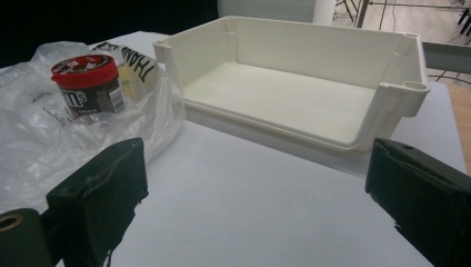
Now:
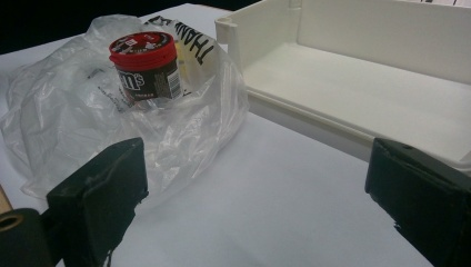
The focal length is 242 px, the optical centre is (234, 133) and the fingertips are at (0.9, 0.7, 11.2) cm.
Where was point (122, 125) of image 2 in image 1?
[63, 137]
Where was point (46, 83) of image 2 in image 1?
out of view
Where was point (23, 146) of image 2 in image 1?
out of view
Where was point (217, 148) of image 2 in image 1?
[152, 151]
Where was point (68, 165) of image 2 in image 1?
[7, 177]
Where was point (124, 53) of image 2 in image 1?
[65, 73]
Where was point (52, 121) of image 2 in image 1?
out of view
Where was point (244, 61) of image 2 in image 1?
[184, 78]
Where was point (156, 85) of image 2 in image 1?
[98, 101]
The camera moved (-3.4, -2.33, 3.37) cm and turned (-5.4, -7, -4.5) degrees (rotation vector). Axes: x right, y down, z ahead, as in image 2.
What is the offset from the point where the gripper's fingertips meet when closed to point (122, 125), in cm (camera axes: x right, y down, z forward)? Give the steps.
Match in image 1: (63, 137)
Lens distortion: small
With the camera's turn undone = (63, 137) rotated by (5.4, 7, 4.5) degrees = (104, 103)
Shift in y = 103 - 125 = -22 px
Pixels from centre = 103 - 133 = -30 px
Depth = (focal length * move down - pixels from centre * move ahead) / shift = (242 * (-2.33) - (-30) * 3.37) / (-22) = (-563.86 - (-101.1)) / (-22) = -462.76 / (-22) = 21.0 cm
Right of the camera = (x - centre x) * depth / focal length = (122 - 234) * 21.0 / 242 = -9.7 cm
Down from the camera = (y - centre y) * depth / focal length = (125 - 133) * 21.0 / 242 = -0.7 cm
From the fingertips = (right, down, depth) - fingertips = (-9.7, -0.7, 21.0) - (0.9, 0.7, 11.2) = (-10.6, -1.4, 9.8) cm
Would closing now pinch that exact spot? no
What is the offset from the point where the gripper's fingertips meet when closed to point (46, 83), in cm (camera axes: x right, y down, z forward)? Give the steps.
Match in image 1: out of view, so can't triangulate
Depth by eye ~ 22.2 cm
Right of the camera ~ -17.5 cm
Down from the camera ~ -4.5 cm
From the fingertips = (right, down, depth) - fingertips = (-17.5, -4.5, 22.2) - (0.9, 0.7, 11.2) = (-18.4, -5.2, 11.0) cm
Would closing now pinch that exact spot? no
